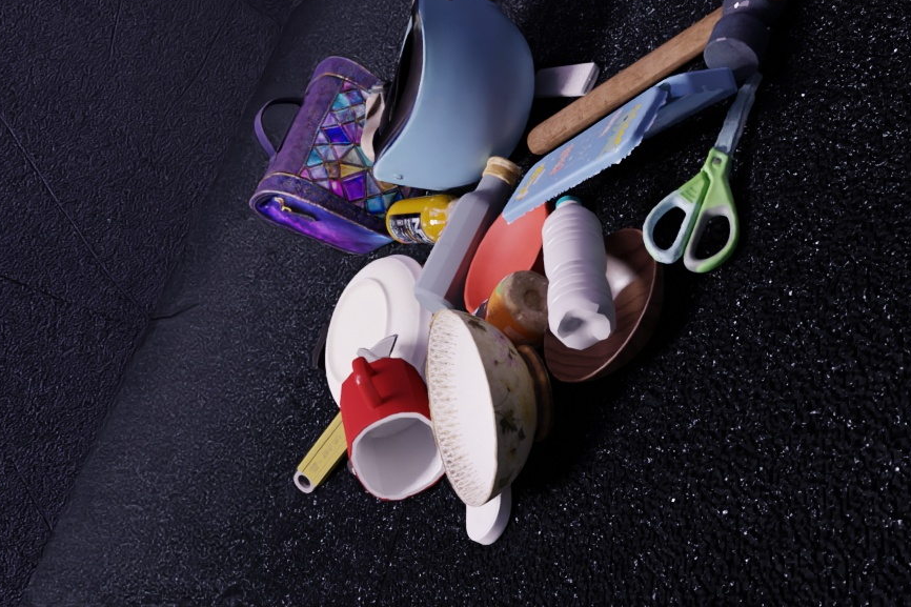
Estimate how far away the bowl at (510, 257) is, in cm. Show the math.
Opposite edges: (531, 210), (474, 312)
Real size ≈ 10.3 cm
Size in the image = √((531 - 474)² + (312 - 210)²) = 117 px
Focal length ≈ 970 px
Distance = focal length × real size / size in the image = 970 × 10.3 / 117 = 85.4 cm
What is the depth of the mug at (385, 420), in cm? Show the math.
Opposite edges: (363, 357), (394, 501)
Real size ≈ 12.8 cm
Size in the image = √((394 - 363)² + (501 - 357)²) = 147 px
Distance = focal length × real size / size in the image = 970 × 12.8 / 147 = 84.5 cm
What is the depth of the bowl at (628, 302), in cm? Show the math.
Opposite edges: (642, 232), (553, 376)
Real size ≈ 12.0 cm
Size in the image = √((642 - 553)² + (376 - 232)²) = 169 px
Distance = focal length × real size / size in the image = 970 × 12.0 / 169 = 68.9 cm
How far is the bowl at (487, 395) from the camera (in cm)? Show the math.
Opposite edges: (451, 309), (478, 506)
Real size ≈ 14.6 cm
Size in the image = √((478 - 451)² + (506 - 309)²) = 199 px
Distance = focal length × real size / size in the image = 970 × 14.6 / 199 = 71.2 cm
